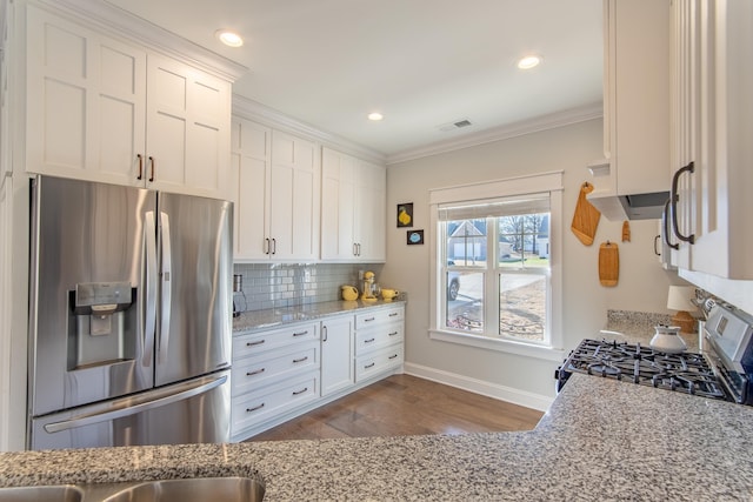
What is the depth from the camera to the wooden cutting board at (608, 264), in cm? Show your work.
Edges: (608, 241), (608, 287)
Physical size across the line of sight ≈ 37.8 cm
Size in pixels = 287 − 241 = 46 px
Focal length ≈ 340 px
Distance = focal length × physical size / size in pixels = 340 × 37.8 / 46 = 279.4 cm
